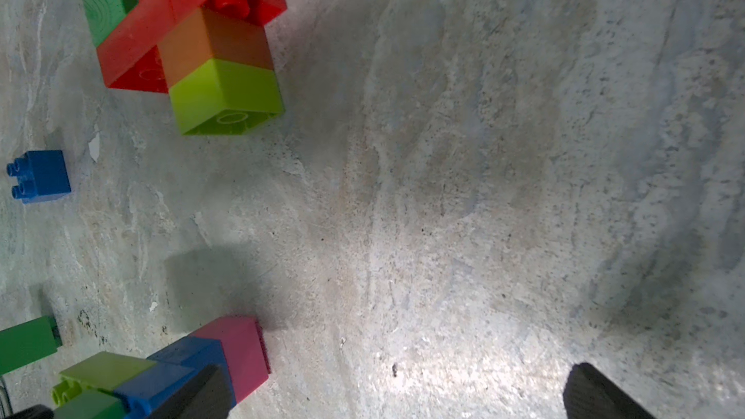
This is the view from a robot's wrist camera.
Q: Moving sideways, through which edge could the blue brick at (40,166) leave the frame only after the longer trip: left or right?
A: right
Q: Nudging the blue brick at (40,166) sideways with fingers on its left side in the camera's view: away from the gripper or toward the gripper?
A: toward the gripper
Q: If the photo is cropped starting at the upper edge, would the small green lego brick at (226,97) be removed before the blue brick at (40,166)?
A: yes
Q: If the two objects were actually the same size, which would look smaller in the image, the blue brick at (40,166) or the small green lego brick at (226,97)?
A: the blue brick
